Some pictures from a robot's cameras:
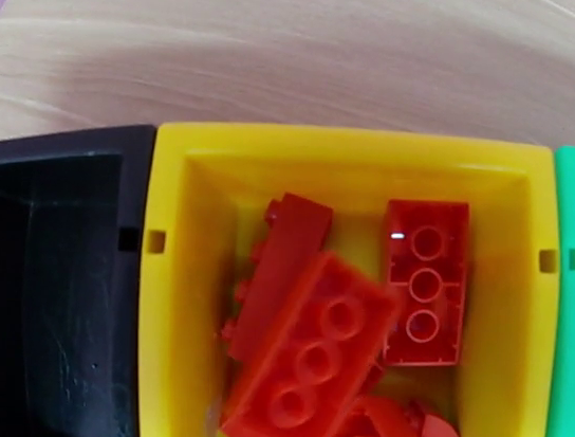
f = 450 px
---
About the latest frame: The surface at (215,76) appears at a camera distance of 0.214 m.
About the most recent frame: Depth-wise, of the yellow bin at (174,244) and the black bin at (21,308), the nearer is the yellow bin.
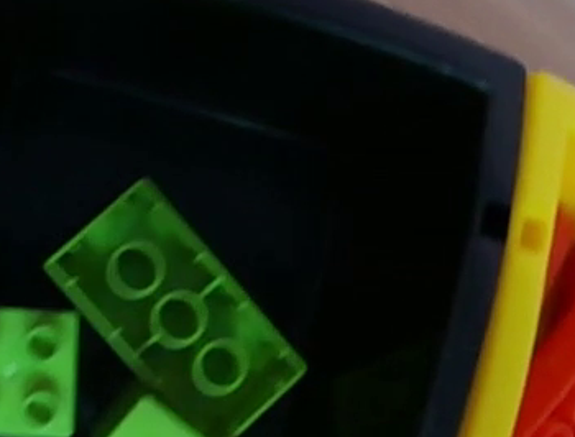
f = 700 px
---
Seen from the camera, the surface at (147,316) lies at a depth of 0.165 m.
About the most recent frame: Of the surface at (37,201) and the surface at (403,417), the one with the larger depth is the surface at (37,201).
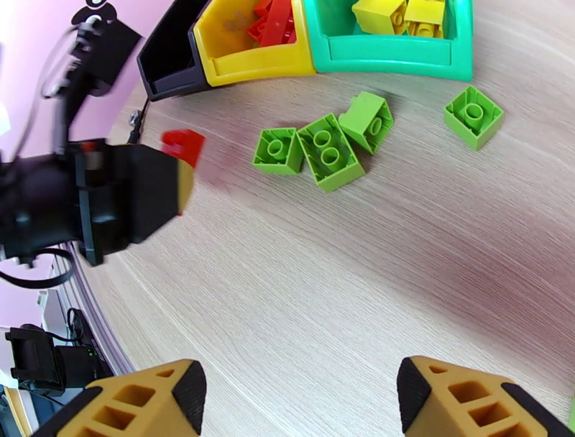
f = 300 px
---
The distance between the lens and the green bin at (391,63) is 0.180 m.
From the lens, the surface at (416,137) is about 0.197 m away.
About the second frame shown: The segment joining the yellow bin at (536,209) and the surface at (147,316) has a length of 0.094 m.
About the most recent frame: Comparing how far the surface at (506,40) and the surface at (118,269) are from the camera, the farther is the surface at (118,269).
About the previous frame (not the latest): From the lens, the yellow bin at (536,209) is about 0.135 m away.
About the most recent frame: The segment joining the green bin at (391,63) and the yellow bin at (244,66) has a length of 0.132 m.
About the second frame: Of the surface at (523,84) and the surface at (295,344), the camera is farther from the surface at (295,344).
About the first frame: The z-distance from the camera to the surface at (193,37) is 0.219 m.
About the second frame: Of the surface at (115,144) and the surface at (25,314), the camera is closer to the surface at (25,314).
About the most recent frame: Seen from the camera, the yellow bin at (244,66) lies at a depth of 0.241 m.
